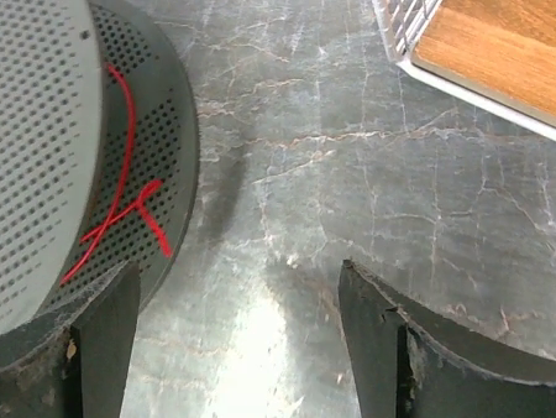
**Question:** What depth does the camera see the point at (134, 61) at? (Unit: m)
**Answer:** 0.232 m.

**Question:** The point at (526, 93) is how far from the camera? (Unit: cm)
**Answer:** 16.2 cm.

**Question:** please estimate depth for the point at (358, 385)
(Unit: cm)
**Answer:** 13.0 cm.

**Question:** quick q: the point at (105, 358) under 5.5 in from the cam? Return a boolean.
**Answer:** True

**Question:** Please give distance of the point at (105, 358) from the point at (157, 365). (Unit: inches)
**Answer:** 4.3 in.

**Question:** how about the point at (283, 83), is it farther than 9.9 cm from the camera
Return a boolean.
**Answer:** True

